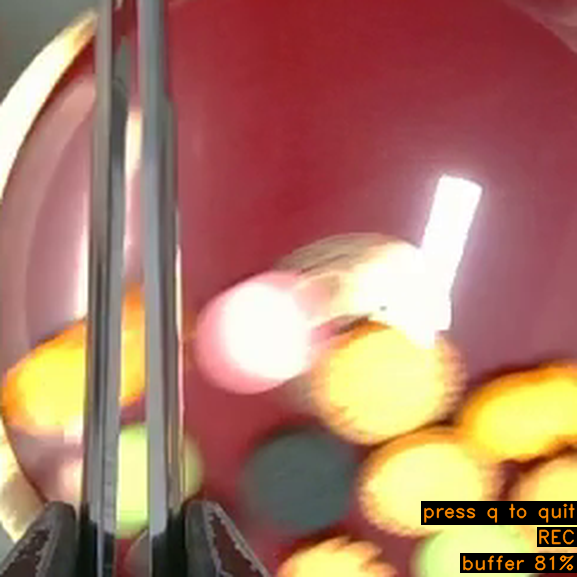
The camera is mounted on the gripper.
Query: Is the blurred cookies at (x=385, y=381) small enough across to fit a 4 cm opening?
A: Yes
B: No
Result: B
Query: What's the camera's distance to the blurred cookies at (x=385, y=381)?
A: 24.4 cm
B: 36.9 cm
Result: B
